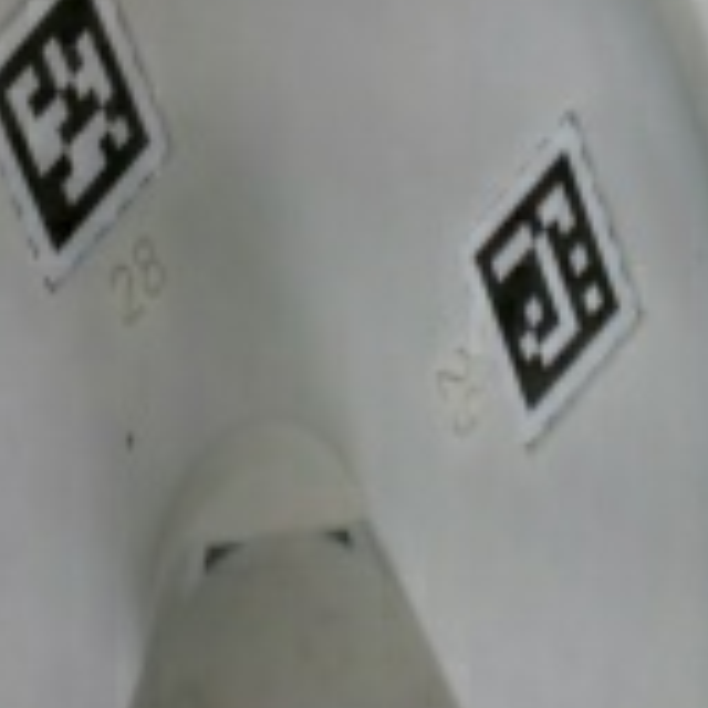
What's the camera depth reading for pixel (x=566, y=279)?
The distance between the lens and pixel (x=566, y=279) is 16.7 cm.
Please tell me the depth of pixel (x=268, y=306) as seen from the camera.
The picture puts pixel (x=268, y=306) at a depth of 15.9 cm.
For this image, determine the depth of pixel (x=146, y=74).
The estimated depth of pixel (x=146, y=74) from the camera is 15.3 cm.
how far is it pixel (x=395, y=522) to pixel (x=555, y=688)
The Euclidean distance from pixel (x=395, y=522) to pixel (x=555, y=688) measures 3.6 cm.
